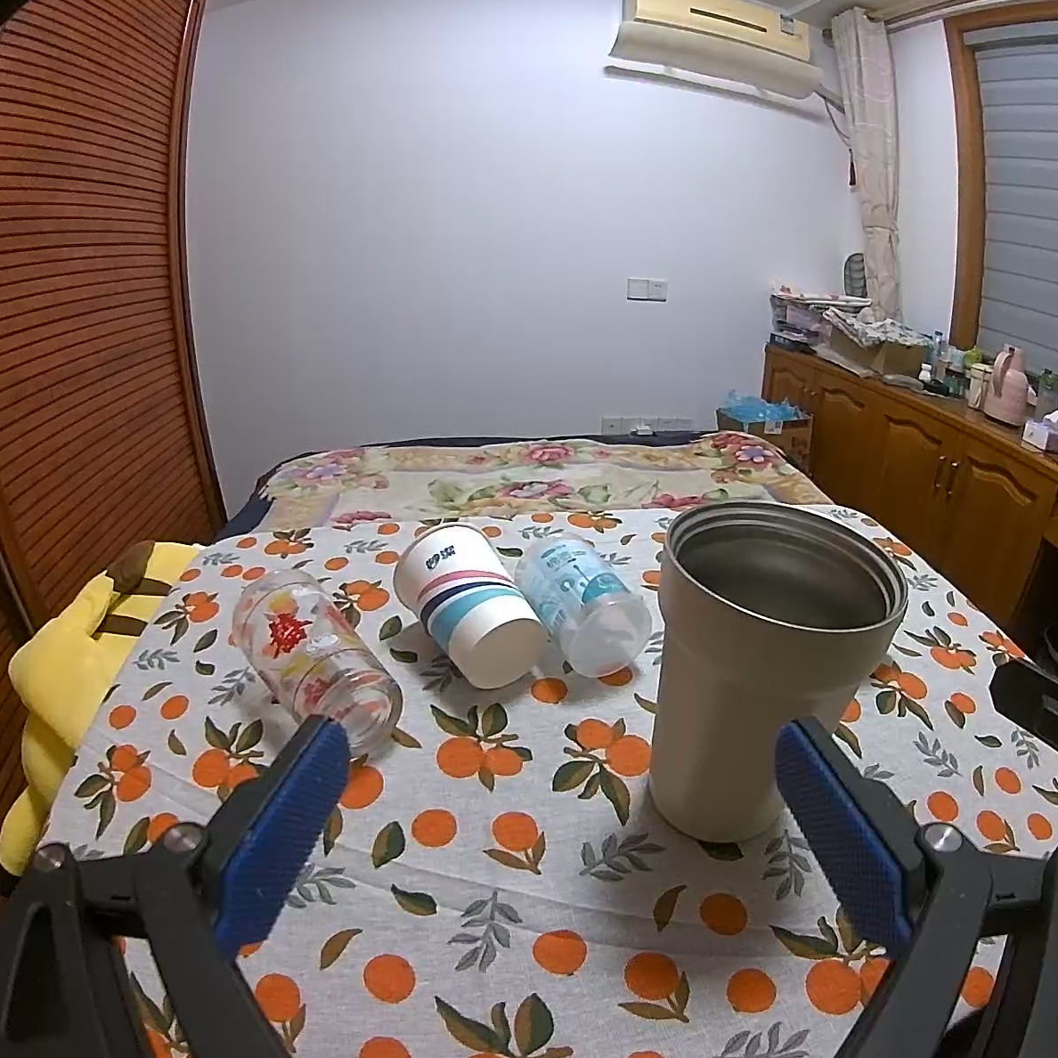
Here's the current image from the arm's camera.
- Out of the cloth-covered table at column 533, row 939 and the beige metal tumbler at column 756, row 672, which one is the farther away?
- the cloth-covered table
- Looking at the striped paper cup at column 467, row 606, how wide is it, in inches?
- 2.3 inches
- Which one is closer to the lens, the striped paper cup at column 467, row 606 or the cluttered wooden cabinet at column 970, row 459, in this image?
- the striped paper cup
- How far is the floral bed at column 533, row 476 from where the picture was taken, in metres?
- 1.304 metres
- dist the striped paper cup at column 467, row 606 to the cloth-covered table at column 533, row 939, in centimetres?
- 17.3 centimetres
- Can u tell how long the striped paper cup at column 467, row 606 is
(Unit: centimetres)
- 10.5 centimetres
